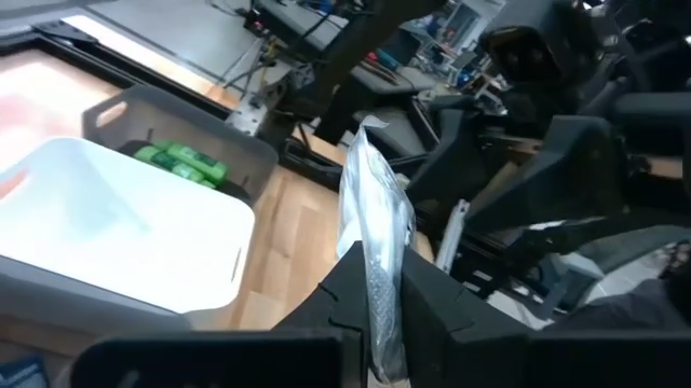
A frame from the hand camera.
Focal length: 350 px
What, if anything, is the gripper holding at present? A shiny, silvery-white packet
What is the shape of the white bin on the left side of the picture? The white bin is roughly rectangular with rounded corners.
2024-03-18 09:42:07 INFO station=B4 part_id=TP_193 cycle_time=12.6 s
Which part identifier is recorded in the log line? TP_193
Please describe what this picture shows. A black gripper holds a shiny, crinkled packet above a wooden surface, with a white bin and a grey bin containing green items to the left and dark equipment in the background.
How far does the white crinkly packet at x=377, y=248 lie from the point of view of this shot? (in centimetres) 9.9cm
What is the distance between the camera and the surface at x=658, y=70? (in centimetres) 21.6cm
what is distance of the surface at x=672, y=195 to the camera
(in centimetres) 17.1cm
